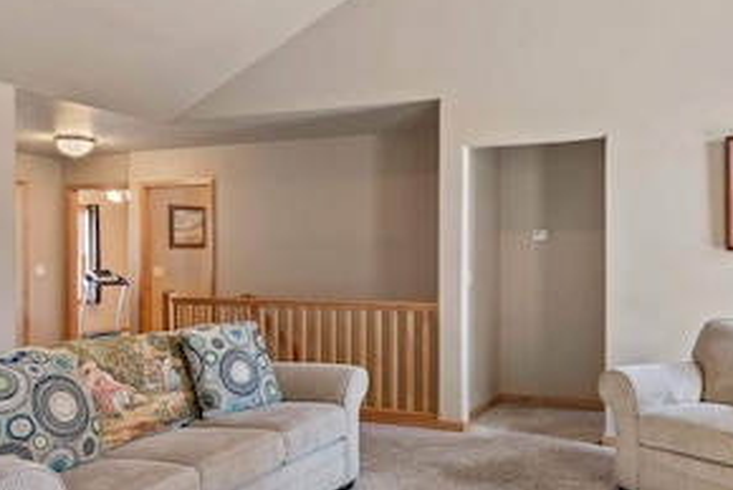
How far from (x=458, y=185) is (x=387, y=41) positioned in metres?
1.17

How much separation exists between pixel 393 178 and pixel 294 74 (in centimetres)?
131

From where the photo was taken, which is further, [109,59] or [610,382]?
[109,59]

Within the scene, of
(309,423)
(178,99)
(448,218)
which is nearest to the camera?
(309,423)

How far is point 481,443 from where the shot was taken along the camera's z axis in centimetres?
457

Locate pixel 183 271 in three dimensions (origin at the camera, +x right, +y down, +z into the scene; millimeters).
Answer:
(-1833, 279, 7655)

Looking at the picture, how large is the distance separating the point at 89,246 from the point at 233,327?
6.24m

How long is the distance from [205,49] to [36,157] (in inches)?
139

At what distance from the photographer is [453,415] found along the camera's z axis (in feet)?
16.2

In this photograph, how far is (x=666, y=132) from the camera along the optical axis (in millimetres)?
4293

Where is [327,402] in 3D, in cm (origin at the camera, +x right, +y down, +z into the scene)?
(-18, 80, 368)

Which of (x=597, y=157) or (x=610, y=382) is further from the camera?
(x=597, y=157)

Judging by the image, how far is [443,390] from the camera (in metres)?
4.98

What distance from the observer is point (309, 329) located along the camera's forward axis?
5.69 meters

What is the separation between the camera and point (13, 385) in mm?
2741

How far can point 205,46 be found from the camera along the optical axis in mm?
5336

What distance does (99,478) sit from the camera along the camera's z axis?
2.50 meters

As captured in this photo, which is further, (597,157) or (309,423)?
(597,157)

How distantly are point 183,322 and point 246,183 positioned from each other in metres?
1.61

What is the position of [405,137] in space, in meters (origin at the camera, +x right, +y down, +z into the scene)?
(0.36, -0.93, 6.36)

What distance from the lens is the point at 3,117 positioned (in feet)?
16.5

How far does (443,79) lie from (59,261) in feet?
16.9

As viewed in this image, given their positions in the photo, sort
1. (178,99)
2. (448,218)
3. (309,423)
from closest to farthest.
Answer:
(309,423) → (448,218) → (178,99)
